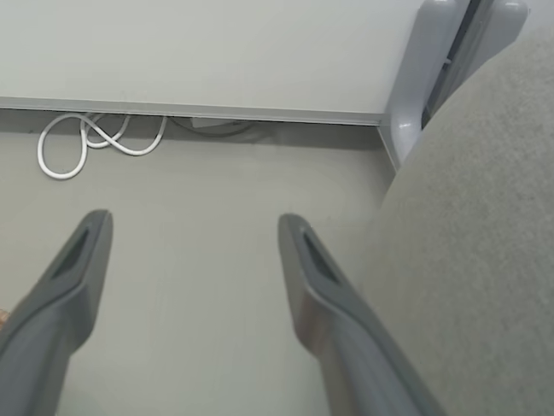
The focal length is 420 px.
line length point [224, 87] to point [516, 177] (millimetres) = 440
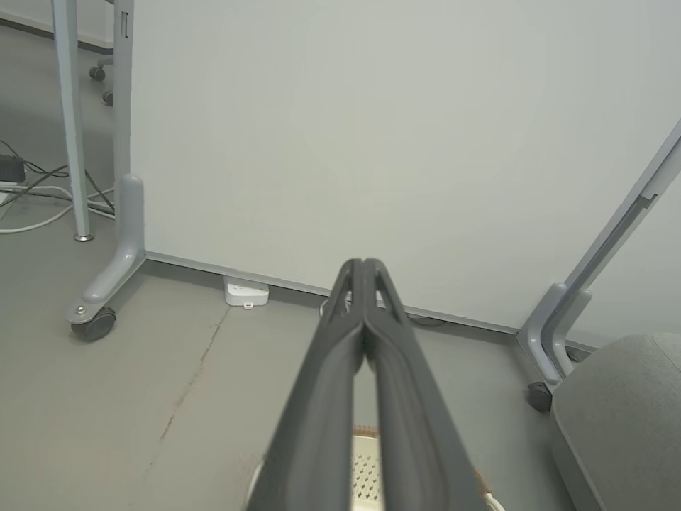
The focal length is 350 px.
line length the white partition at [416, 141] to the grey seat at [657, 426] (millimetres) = 576
